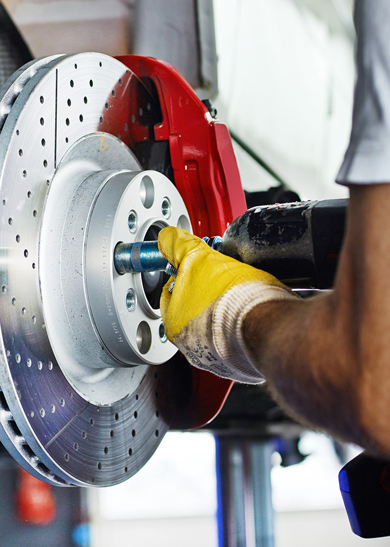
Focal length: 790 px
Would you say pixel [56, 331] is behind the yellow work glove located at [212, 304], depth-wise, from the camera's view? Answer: yes
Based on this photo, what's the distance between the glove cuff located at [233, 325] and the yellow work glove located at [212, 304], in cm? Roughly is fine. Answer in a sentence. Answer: I'd say 3 cm.
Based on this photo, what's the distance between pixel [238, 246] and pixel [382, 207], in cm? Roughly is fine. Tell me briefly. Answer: About 26 cm apart.
